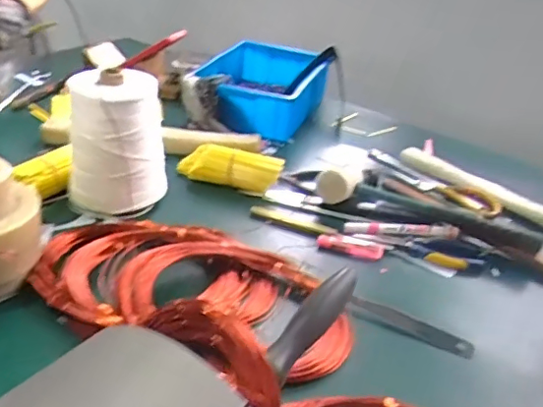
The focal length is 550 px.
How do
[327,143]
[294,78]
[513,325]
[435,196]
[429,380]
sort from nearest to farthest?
[429,380], [513,325], [435,196], [327,143], [294,78]

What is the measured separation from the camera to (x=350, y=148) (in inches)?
39.31

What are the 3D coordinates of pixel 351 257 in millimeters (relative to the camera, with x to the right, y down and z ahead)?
(97, 65, 666)

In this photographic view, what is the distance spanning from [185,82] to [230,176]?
24.1 cm

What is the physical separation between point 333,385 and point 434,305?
0.161m

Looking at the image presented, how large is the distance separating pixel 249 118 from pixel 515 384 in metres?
0.603

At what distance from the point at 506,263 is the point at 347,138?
0.414 m

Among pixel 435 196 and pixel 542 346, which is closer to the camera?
pixel 542 346

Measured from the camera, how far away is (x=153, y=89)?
2.232 feet

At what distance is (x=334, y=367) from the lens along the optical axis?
52.1cm

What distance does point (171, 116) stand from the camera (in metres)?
1.038

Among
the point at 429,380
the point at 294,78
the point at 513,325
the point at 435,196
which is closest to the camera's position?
the point at 429,380

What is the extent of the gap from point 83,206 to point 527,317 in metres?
0.540

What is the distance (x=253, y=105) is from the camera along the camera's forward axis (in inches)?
36.52

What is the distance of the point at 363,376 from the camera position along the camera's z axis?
1.706 ft

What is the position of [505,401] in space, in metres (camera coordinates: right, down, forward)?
(0.214, 0.182, 0.505)

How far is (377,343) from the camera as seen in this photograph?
54.8 centimetres

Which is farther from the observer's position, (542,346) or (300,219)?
(300,219)

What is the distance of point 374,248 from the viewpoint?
683 millimetres

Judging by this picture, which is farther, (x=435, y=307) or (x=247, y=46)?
(x=247, y=46)

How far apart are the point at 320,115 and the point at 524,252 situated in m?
0.492

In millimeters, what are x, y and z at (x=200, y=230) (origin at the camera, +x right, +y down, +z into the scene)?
(-86, 33, 663)

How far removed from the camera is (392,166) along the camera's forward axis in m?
0.885
